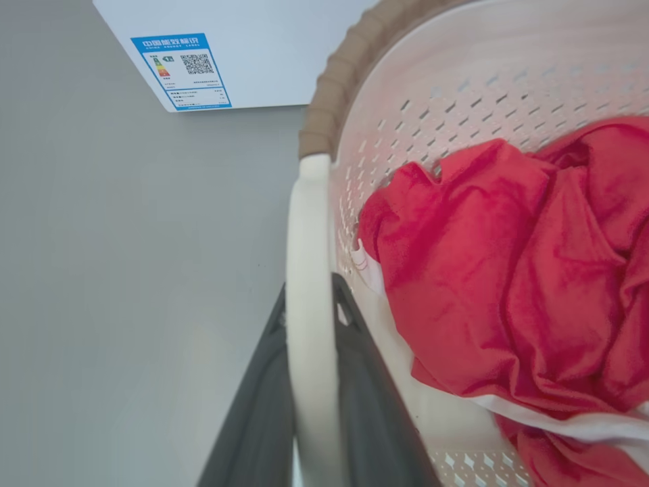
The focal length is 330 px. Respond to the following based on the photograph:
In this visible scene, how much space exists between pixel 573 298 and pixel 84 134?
525 mm

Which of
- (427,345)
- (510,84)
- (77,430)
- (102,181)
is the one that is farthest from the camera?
(102,181)

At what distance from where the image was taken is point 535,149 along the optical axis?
20.7cm

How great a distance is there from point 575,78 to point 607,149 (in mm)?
51

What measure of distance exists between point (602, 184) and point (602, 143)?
2.4cm

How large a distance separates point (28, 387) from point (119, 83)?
38.1cm

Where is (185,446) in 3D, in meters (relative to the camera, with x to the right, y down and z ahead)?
(-0.145, 0.211, 0.343)

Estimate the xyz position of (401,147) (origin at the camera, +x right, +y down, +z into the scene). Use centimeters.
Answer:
(4.3, -5.3, 18.2)

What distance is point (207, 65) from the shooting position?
31.4 cm

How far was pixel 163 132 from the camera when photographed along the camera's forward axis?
409mm

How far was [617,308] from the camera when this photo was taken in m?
0.177

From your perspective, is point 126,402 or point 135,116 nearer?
point 126,402

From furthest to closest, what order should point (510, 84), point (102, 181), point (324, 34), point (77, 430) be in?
point (102, 181) > point (77, 430) > point (324, 34) > point (510, 84)

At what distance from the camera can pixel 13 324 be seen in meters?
0.364

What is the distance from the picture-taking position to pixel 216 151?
0.404m

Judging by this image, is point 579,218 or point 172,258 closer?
point 579,218

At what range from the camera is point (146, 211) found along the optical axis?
1.283ft

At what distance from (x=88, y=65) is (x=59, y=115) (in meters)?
0.079

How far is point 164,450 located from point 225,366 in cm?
10.2

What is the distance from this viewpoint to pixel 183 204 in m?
0.393

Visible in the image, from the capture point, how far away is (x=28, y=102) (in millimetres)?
415

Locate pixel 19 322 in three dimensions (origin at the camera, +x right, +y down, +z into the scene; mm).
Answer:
(-349, 91, 364)
